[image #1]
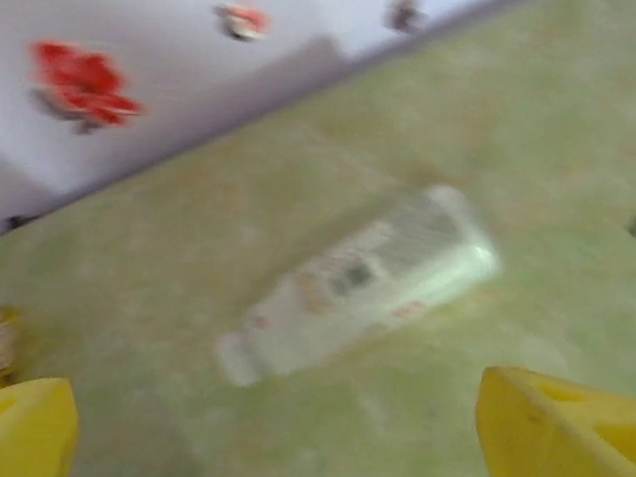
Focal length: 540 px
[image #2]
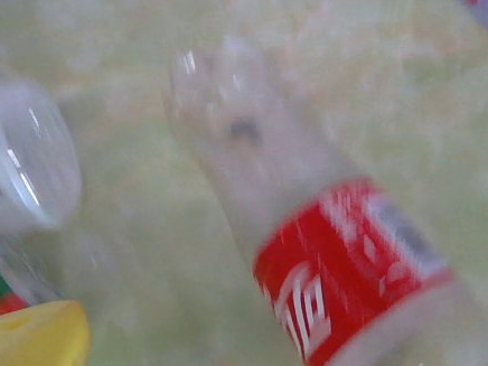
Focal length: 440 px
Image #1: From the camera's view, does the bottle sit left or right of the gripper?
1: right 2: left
1: right
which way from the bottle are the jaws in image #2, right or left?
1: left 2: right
1: left
